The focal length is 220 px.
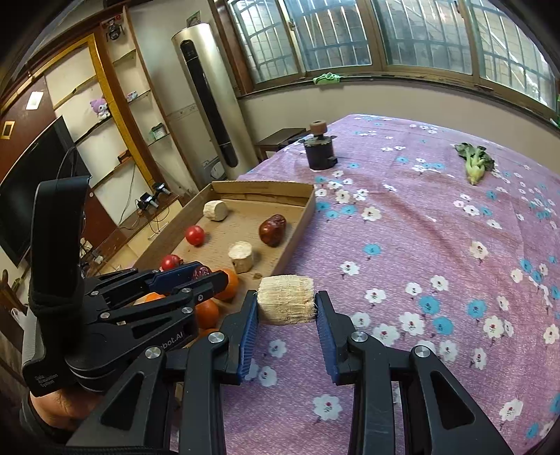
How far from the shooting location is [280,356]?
0.178 metres

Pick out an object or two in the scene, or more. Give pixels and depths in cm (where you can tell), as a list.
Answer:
- green leafy vegetable (474, 163)
- tall air conditioner (210, 102): 148.4 cm
- purple tablecloth (437, 245): 21.1 cm
- tray (259, 191): 34.6 cm

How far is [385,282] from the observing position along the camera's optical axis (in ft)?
0.671

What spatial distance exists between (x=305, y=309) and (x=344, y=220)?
0.658 ft

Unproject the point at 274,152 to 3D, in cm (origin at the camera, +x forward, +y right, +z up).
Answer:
(158.0, -9.0, 69.1)

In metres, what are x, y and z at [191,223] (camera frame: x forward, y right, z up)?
(0.351, -0.164, 0.030)

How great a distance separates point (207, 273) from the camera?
0.598 ft

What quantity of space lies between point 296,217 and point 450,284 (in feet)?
0.732

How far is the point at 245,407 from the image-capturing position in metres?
0.147

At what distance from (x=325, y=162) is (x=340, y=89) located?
1.169m

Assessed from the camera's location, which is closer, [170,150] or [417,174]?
[417,174]

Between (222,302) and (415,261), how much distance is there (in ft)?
0.727

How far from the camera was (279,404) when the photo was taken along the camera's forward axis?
0.145 m

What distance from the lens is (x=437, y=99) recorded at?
0.762 metres

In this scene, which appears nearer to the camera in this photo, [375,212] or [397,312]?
[397,312]

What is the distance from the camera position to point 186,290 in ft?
0.447

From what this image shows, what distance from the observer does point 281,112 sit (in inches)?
62.98

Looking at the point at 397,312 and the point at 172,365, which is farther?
the point at 397,312
